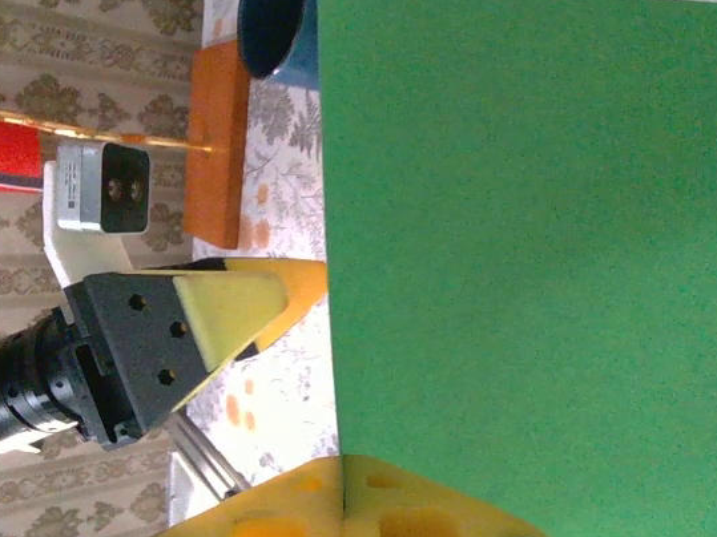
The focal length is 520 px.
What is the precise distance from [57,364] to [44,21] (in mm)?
526

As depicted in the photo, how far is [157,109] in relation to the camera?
0.667 meters

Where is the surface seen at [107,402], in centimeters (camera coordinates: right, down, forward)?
(-9.3, 4.9, 18.5)

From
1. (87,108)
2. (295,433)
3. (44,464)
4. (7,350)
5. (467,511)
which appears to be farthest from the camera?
(44,464)

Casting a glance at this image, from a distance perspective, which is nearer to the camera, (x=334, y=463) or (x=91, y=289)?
(x=334, y=463)

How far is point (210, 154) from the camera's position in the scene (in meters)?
0.570

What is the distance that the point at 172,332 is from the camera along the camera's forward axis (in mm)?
175

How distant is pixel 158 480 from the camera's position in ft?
2.513

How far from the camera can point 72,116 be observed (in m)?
0.609

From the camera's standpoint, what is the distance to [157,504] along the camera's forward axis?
0.771 m

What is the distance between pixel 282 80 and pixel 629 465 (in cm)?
27.8

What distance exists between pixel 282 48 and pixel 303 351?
9.75 inches

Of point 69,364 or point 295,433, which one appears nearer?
point 69,364

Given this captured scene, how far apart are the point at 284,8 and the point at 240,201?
0.753 ft

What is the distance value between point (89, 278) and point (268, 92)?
0.370m

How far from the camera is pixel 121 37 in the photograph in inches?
24.73

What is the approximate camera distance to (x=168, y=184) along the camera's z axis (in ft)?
2.234

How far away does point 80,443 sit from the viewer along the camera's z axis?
68.7 centimetres

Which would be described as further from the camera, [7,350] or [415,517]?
[7,350]

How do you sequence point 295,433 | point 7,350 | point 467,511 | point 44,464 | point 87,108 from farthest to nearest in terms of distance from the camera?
1. point 44,464
2. point 87,108
3. point 295,433
4. point 7,350
5. point 467,511

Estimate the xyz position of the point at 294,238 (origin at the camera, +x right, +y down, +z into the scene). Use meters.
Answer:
(-0.058, -0.027, 0.467)

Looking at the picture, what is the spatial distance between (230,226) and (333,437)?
0.251m

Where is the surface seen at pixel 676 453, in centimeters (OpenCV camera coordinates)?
(10.8, 6.3, 17.8)
